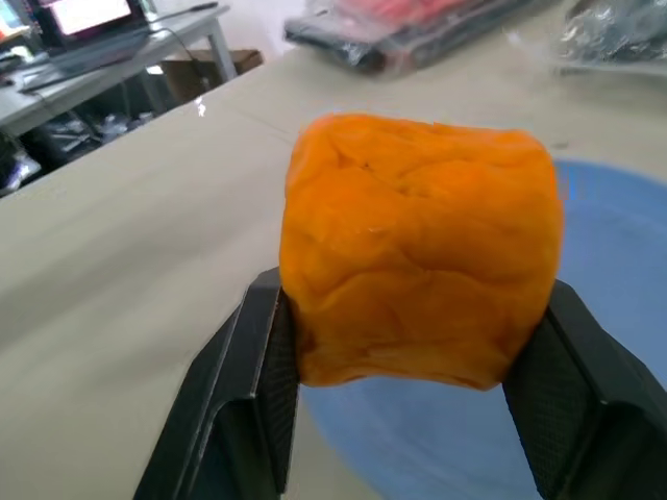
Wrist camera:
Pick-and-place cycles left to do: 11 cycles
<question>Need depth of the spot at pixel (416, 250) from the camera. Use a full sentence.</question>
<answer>Seen from the camera, the spot at pixel (416, 250) lies at a depth of 6.4 cm.</answer>
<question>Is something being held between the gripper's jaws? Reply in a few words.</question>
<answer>Yes, it is.</answer>
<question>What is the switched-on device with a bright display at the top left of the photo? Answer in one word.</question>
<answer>Laptop</answer>
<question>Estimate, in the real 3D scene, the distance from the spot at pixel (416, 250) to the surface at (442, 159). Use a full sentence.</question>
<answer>A straight line from the spot at pixel (416, 250) to the surface at (442, 159) would be 1.8 cm long.</answer>
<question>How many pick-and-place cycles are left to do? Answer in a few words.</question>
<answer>11 cycles</answer>
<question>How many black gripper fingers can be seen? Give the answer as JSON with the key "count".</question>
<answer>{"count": 2}</answer>
